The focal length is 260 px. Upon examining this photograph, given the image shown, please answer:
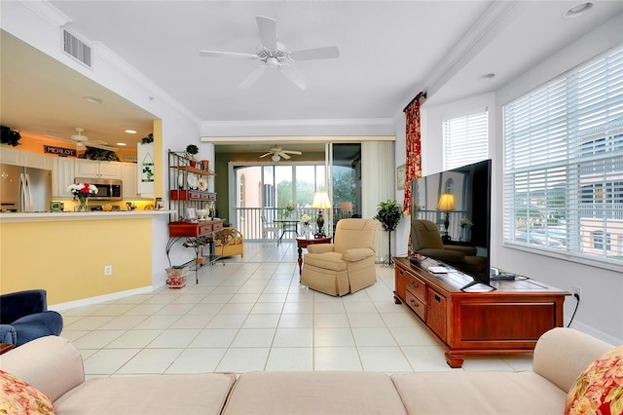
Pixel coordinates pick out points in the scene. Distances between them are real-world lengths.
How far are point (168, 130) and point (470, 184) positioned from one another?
4.07 m

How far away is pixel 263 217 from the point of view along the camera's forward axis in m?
7.64

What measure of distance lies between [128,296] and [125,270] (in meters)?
0.33

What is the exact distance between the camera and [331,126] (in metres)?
4.94

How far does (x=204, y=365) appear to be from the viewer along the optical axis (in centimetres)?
186

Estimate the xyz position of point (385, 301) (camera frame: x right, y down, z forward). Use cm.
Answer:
(87, 110, 303)

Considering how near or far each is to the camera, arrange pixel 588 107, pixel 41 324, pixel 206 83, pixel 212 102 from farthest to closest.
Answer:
pixel 212 102 → pixel 206 83 → pixel 588 107 → pixel 41 324

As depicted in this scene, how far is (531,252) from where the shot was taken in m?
2.69

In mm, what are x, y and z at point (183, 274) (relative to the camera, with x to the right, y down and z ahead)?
(-1825, 950, 3682)

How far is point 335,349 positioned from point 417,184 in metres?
1.88

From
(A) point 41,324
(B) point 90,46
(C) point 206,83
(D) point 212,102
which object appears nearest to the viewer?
(A) point 41,324

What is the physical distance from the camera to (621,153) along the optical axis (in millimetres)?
1910

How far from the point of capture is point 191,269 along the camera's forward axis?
174 inches

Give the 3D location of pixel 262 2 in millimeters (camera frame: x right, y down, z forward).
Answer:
(-391, -1628, 2053)

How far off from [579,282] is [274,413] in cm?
274

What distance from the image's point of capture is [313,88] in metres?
3.57

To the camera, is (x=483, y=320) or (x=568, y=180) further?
(x=568, y=180)

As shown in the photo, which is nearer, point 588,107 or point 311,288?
point 588,107

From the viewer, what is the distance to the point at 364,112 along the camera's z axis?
4570mm

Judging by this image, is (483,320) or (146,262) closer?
(483,320)

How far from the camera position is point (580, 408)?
2.28 feet

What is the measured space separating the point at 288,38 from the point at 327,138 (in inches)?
96.1

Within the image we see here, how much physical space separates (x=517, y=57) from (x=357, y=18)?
5.25ft
